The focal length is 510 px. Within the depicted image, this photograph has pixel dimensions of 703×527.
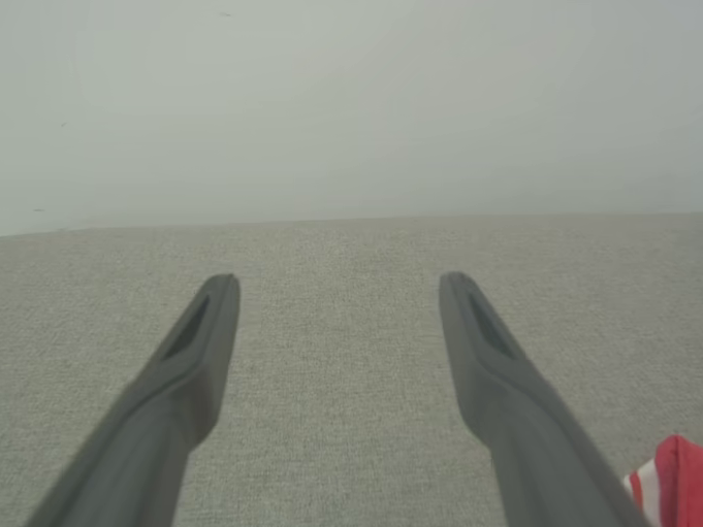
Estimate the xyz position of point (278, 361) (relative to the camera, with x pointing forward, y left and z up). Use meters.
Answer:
(0.288, 0.041, -0.055)

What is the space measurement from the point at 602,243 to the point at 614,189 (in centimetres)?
32.2

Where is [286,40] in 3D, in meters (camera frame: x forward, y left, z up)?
(0.559, 0.072, 0.249)

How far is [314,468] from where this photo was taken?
23.0 centimetres

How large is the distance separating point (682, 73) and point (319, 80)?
44.5 centimetres

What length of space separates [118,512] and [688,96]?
2.467 feet

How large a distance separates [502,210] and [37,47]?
0.591 m

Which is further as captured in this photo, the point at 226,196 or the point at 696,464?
the point at 226,196

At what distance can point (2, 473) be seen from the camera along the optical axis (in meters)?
0.230

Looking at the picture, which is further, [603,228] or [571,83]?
[571,83]

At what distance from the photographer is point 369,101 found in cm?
59.8

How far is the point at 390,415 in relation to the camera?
255 mm

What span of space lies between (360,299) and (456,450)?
12.8 centimetres

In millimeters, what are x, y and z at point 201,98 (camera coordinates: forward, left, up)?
(588, 174, 193)

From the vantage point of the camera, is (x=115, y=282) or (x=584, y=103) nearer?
(x=115, y=282)

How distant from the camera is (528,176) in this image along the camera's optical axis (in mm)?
658

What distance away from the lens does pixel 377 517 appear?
21.1cm

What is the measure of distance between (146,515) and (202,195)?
2.030 ft

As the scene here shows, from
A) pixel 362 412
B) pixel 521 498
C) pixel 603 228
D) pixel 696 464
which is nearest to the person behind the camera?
pixel 521 498

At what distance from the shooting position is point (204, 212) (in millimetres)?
664

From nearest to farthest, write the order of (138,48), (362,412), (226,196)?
(362,412), (138,48), (226,196)

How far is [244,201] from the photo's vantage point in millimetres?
657

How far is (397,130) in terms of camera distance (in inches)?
24.30
